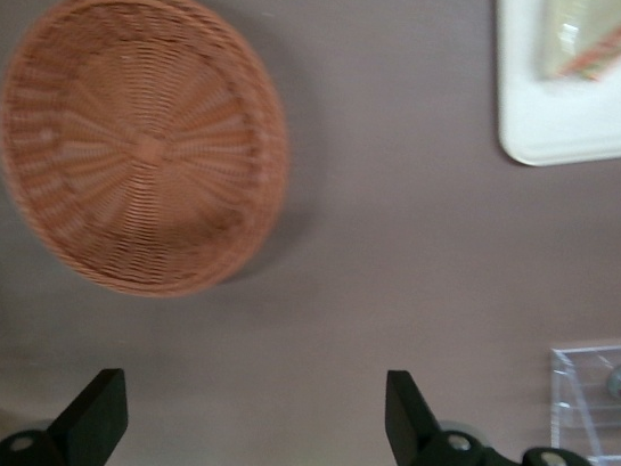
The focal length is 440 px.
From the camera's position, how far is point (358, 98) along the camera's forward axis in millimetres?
436

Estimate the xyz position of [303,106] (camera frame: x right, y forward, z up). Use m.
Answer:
(-0.007, 0.442, 0.126)

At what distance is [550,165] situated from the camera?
437 millimetres

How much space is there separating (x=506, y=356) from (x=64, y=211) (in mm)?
511

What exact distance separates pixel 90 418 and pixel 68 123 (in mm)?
426

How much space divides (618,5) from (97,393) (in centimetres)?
48.9

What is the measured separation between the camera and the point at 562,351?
488 mm

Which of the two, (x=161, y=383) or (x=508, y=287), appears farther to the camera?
(x=161, y=383)

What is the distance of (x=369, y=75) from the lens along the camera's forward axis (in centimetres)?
42.9

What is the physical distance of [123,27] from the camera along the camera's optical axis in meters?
0.41

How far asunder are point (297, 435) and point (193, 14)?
48.4cm

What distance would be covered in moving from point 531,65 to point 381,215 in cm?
19.5

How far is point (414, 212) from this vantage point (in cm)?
46.1

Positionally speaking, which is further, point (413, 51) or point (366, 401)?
point (366, 401)

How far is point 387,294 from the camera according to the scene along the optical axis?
1.604ft

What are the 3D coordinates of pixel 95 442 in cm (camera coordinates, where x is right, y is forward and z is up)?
(-6.1, 12.2, -6.0)

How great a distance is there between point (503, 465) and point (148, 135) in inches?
17.17

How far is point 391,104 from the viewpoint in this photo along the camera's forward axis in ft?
1.43

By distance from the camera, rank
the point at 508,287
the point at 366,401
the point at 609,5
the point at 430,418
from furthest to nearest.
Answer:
the point at 366,401
the point at 508,287
the point at 609,5
the point at 430,418

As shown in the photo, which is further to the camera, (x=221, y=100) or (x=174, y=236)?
(x=174, y=236)

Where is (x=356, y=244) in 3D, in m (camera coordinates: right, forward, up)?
(0.048, 0.477, -0.012)

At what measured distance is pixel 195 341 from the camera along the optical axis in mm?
528

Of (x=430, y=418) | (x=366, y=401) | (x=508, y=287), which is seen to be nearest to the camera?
(x=430, y=418)
